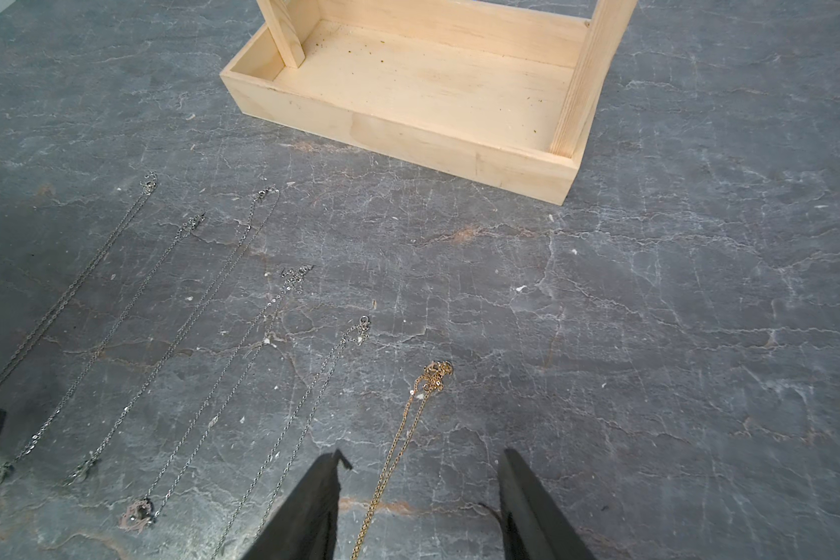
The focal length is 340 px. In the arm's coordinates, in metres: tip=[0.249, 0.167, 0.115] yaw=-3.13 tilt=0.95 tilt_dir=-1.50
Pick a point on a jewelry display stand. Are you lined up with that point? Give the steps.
Jewelry display stand: at (428, 88)
Where the gripper would land, going straight down: (434, 479)
Gap right in the picture ≈ 0.001 m
Gap up in the picture ≈ 0.305 m
Picture right, in the arm's axes = (cos(yaw), sin(yaw)) = (cos(-3.13), sin(-3.13)) = (-1.000, -0.012)
Picture up, in the arm's axes = (-sin(yaw), cos(yaw)) = (0.012, -1.000)
Move = gap right × picture right + gap up × picture up = 0.001 × (-1.000, -0.012) + 0.305 × (0.012, -1.000) = (0.003, -0.305) m
Goal = tip + move = (0.249, 0.167) + (0.003, -0.305) = (0.252, -0.138) m
Length of the move = √(0.003² + (-0.305)²) = 0.305 m
Lined up (within 0.02 m)? 0.305 ≥ 0.02, so no
